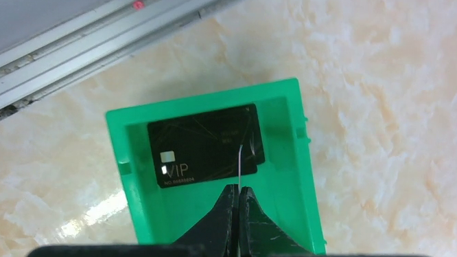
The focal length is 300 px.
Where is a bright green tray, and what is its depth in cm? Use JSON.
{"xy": [167, 209], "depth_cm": 25.9}
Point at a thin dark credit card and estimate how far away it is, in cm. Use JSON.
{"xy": [197, 140], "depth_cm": 24.9}
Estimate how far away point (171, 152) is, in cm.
24.7
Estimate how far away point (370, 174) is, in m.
0.294
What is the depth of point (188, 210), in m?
0.263
